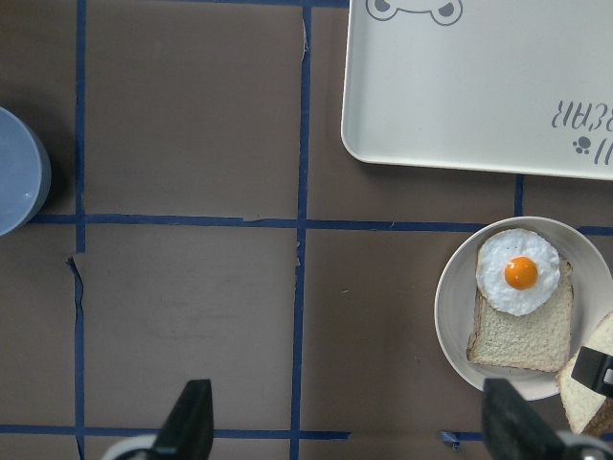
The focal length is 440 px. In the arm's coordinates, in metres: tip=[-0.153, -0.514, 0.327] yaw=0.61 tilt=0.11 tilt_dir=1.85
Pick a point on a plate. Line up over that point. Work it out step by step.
Plate: pixel (592, 283)
Spot straight below the gripper: (312, 281)
Error right in the image ≈ 0.301 m
Error up in the image ≈ -0.006 m
Image right, in the arm's axes = (cos(yaw), sin(yaw)) = (cos(0.61), sin(0.61)) = (0.820, 0.573)
Image up, in the arm's axes = (-sin(yaw), cos(yaw)) = (-0.573, 0.820)
Move = error right * image right + error up * image up = 0.301 * (0.820, 0.573) + (-0.006) * (-0.573, 0.820) = (0.250, 0.168) m
Target = tip + move = (-0.153, -0.514) + (0.250, 0.168) = (0.097, -0.346) m
Length of the move = sqrt(0.250^2 + 0.168^2) = 0.301 m
Lined up before the move (within 0.02 m)? 0.301 >= 0.02, so no
